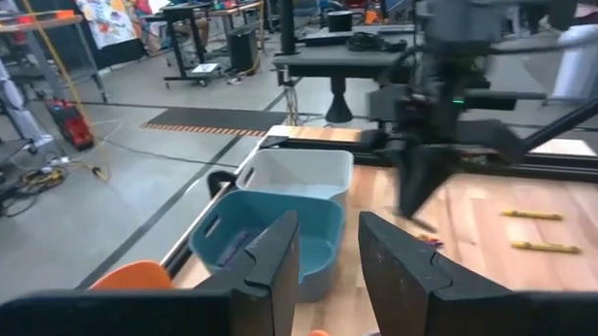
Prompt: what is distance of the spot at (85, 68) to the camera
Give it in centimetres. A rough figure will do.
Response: Looks like 391 cm.

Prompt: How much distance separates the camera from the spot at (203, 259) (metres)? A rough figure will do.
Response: I'd say 0.43 m.

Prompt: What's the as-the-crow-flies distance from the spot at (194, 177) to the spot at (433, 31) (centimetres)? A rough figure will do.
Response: roughly 226 cm

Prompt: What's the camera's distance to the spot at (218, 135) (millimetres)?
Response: 2928 mm, roughly.

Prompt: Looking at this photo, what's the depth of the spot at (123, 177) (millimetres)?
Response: 2430 mm from the camera.

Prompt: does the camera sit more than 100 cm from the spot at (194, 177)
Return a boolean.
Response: true

